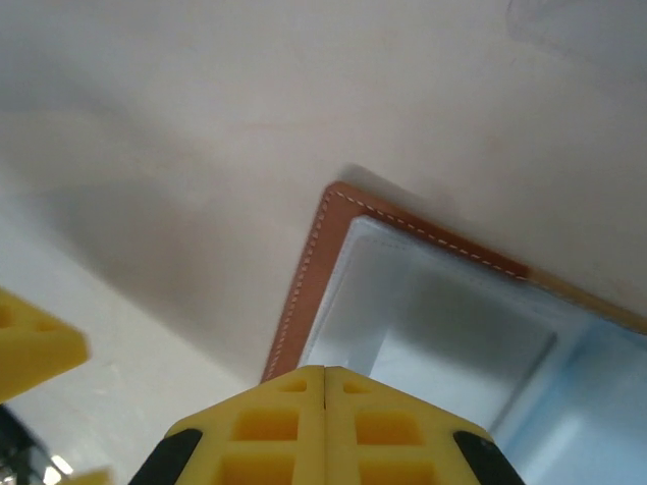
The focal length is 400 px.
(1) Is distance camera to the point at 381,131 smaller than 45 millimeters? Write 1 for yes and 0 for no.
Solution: 0
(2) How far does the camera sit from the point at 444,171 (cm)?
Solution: 10.6 centimeters
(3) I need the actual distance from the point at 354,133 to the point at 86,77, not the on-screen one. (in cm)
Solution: 12.0 centimeters
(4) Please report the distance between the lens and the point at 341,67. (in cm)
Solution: 11.2 centimeters
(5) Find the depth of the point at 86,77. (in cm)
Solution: 16.0 centimeters
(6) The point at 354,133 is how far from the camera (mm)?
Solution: 115 millimeters
